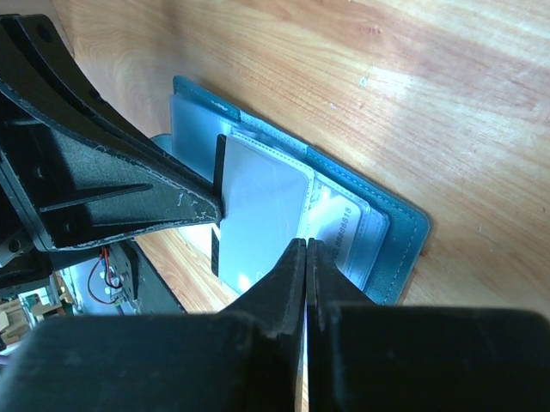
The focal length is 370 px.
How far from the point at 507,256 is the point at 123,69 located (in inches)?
11.27

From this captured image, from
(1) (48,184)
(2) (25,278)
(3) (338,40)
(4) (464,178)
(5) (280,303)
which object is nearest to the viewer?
(5) (280,303)

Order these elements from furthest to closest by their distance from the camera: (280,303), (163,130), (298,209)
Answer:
1. (163,130)
2. (298,209)
3. (280,303)

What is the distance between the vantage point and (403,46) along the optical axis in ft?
0.351

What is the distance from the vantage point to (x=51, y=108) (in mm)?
159

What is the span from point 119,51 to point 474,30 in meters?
0.264

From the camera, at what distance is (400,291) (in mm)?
130

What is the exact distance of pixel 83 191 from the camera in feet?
0.595

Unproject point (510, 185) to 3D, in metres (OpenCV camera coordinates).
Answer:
(0.064, -0.005, 0.094)

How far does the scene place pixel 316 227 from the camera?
0.489ft

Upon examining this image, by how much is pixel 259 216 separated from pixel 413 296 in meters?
0.077

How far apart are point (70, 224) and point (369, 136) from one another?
0.496 ft

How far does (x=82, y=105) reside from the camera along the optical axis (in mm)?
175

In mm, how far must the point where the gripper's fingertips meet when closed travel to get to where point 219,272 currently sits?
73

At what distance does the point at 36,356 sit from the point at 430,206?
108mm

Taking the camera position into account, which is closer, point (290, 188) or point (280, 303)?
point (280, 303)

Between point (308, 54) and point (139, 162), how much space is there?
9.0 centimetres

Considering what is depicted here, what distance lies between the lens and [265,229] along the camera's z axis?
17.3 cm

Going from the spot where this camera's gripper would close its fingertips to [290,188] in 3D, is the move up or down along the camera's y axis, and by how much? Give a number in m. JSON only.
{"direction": "up", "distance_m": 0.024}

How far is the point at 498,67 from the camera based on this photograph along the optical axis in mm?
88

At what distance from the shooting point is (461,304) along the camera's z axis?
116mm

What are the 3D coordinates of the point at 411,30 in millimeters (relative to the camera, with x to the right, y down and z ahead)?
(40, -51, 104)

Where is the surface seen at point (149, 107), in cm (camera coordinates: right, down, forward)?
(-8.9, -7.0, 26.9)

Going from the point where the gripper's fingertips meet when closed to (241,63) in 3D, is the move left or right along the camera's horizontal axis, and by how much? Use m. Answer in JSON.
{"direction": "left", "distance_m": 0.022}

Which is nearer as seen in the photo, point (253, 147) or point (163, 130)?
point (253, 147)

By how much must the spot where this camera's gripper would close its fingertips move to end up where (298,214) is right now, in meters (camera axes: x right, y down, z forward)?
(0.003, -0.014, 0.005)

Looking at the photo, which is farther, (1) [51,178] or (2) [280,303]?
(1) [51,178]
